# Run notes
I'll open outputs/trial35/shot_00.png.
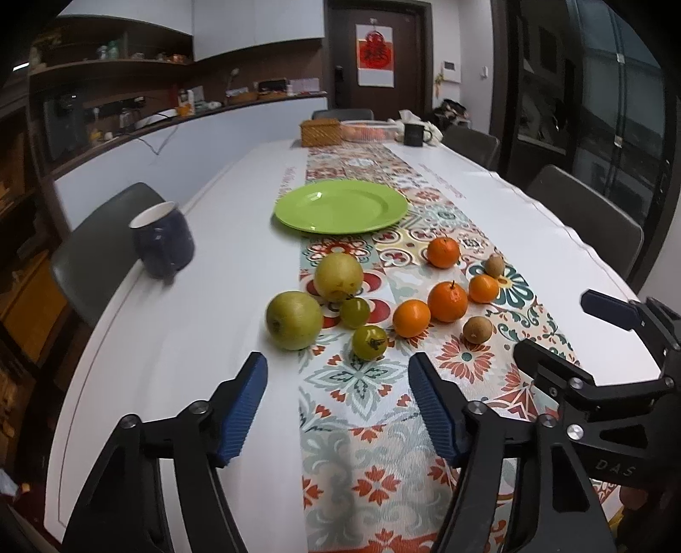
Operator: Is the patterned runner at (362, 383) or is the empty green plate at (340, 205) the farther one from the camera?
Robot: empty green plate
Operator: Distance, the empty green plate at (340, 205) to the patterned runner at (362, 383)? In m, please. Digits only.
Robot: 0.321
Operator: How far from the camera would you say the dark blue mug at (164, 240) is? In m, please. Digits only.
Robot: 0.283
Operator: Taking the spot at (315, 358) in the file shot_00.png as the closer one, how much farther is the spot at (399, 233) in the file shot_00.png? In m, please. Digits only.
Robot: 0.151
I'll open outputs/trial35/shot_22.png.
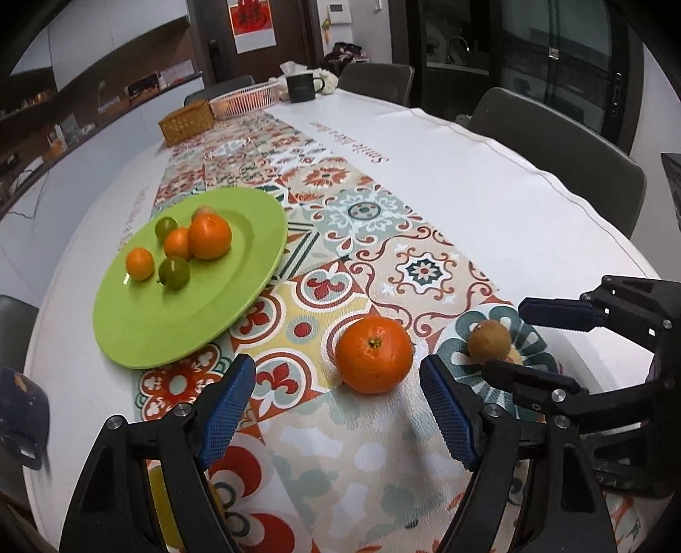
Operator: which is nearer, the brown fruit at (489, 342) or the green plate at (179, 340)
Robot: brown fruit
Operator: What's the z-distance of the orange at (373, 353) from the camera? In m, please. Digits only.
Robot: 0.119
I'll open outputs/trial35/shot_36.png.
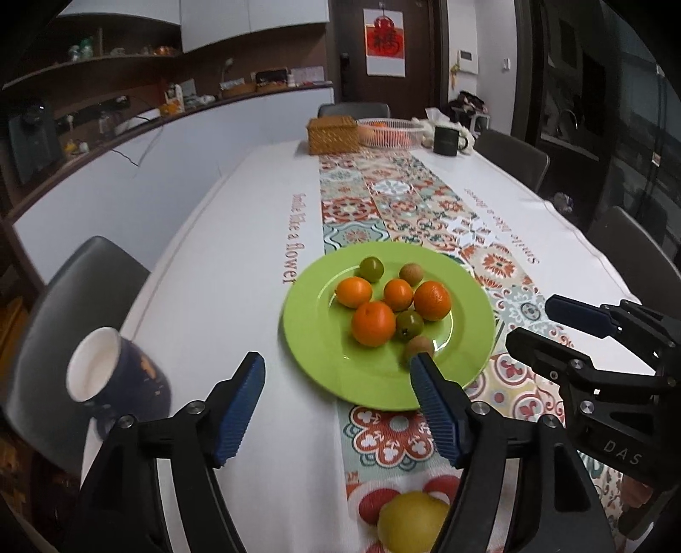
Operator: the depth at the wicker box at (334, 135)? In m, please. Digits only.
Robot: 0.689
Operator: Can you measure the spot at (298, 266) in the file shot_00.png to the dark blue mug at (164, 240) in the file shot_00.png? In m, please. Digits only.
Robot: 0.184
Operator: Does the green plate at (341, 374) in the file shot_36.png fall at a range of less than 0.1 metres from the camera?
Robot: Nope
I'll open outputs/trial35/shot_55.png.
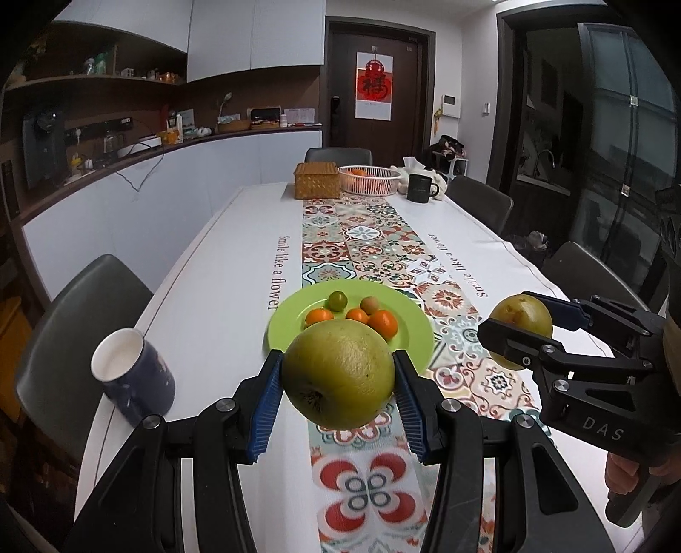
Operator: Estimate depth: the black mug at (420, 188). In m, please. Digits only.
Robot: 0.854
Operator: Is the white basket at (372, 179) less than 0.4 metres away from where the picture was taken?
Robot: Nope
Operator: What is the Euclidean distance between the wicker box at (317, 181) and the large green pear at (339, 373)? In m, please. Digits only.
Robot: 0.843
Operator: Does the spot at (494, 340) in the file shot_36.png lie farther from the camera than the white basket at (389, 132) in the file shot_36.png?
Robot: Nope
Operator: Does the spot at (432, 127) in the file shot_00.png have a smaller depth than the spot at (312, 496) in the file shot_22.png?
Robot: Nope
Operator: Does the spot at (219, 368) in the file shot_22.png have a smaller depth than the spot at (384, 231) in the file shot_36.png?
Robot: Yep
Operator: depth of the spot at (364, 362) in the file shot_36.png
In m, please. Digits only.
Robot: 0.229
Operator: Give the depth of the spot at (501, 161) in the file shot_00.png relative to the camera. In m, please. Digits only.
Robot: 1.606
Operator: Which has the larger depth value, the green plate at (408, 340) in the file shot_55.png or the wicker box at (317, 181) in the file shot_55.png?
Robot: wicker box
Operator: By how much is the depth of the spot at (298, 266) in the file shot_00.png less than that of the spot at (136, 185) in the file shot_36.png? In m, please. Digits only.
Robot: 0.459
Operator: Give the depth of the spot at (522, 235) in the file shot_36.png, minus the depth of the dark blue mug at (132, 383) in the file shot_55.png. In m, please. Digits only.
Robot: 0.195
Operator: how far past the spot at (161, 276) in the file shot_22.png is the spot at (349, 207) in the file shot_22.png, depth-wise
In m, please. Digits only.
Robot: 0.067
